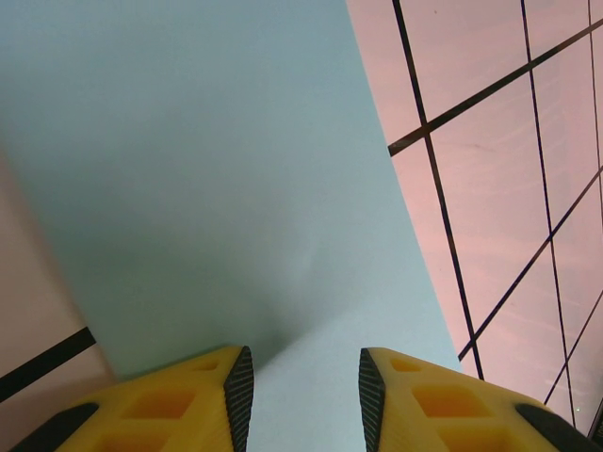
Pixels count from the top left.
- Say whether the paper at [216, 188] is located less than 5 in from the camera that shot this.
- Yes.
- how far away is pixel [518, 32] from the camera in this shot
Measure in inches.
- 7.0 in.
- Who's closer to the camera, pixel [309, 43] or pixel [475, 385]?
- Pixel [475, 385].
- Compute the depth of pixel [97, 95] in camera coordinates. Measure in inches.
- 2.8 in.
